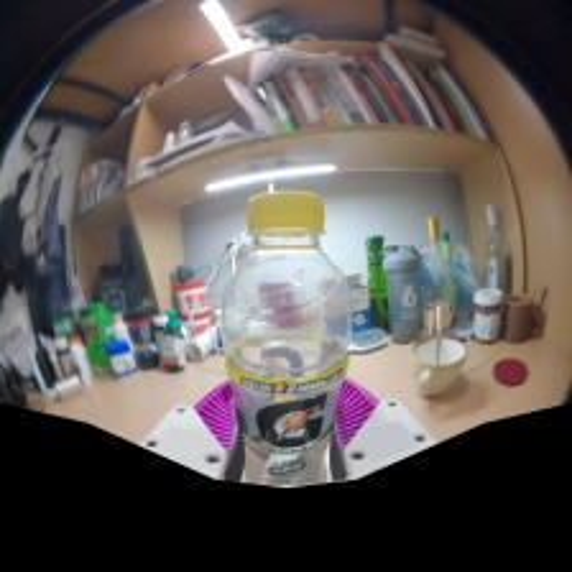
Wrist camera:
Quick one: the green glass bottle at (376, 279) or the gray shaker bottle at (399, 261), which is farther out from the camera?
green glass bottle
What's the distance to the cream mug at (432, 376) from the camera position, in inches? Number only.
9.1
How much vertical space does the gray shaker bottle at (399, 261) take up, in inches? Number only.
8.6
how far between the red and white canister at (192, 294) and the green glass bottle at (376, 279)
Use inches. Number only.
20.3
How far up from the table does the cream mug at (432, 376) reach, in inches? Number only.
2.7
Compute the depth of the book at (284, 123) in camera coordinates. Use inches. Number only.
16.2
